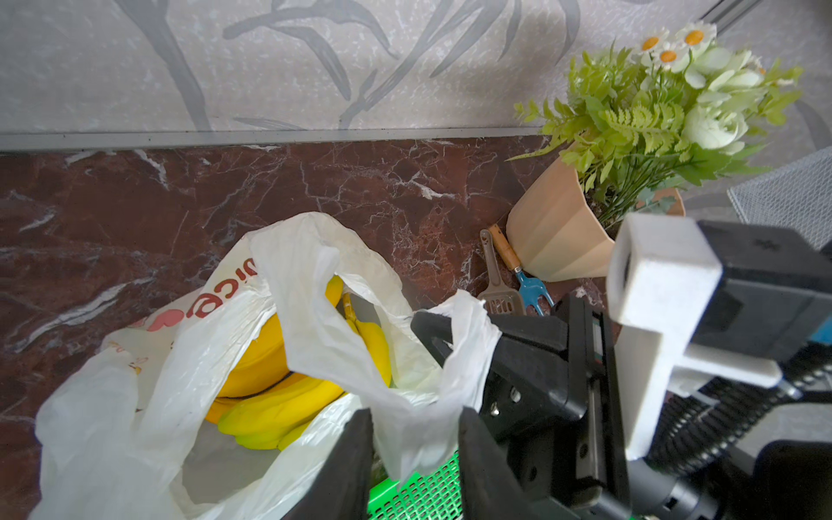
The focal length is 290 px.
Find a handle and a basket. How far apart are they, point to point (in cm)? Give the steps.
Handle: pixel (504, 248), depth ≈ 50.3 cm
Basket: pixel (429, 497), depth ≈ 37.0 cm
Gap across the image ≈ 33.0 cm
Depth gap = 50.3 - 37.0 = 13.3 cm
Straight-line distance = √(gap across the image² + depth gap²) = √(33.0² + 13.3²) = 35.6 cm
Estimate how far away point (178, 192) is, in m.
0.381
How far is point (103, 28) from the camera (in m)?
0.291
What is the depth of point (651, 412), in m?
0.109
